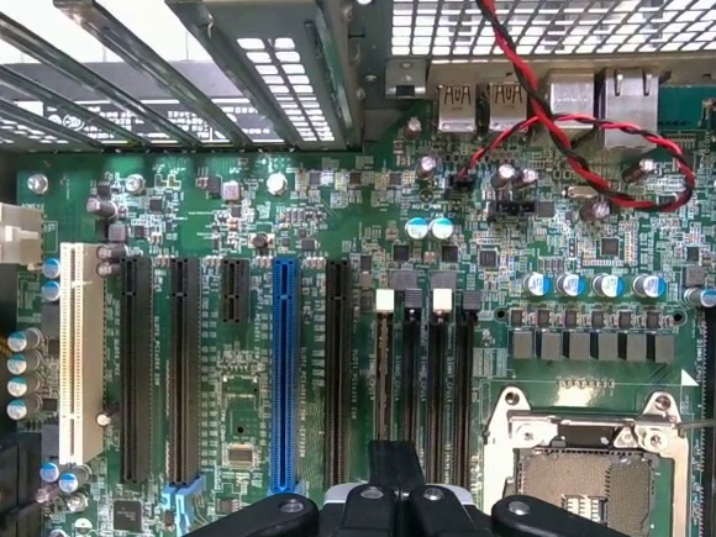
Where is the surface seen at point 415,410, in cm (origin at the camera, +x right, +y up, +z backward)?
(2.2, -5.5, -18.8)

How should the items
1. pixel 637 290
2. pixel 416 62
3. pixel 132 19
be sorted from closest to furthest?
pixel 132 19 < pixel 416 62 < pixel 637 290

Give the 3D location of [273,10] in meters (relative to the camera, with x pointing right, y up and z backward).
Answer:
(-0.015, 0.046, -0.086)

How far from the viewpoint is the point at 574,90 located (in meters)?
0.16

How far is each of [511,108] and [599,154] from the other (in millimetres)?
35

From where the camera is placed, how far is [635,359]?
0.590ft

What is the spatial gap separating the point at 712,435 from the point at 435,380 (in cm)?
10.6

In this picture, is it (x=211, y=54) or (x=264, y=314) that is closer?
(x=211, y=54)

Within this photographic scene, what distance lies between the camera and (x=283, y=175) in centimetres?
19.3

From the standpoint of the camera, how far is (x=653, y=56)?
15.0cm

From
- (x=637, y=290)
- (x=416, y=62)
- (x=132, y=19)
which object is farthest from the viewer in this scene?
(x=637, y=290)

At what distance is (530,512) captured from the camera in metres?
0.09

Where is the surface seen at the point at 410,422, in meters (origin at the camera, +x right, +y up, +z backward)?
(0.020, -0.060, -0.188)

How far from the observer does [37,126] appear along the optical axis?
0.17 m

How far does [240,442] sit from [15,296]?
112 mm

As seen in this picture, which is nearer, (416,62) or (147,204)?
(416,62)

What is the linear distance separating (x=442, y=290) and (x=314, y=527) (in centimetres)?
9.9

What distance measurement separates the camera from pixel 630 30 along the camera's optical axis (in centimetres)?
13.5

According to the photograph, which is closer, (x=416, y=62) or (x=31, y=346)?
(x=416, y=62)

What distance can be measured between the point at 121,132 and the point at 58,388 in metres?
0.11

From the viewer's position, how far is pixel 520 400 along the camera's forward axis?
18.8cm

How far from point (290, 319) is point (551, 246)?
0.10 metres

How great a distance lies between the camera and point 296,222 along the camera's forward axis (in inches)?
7.64
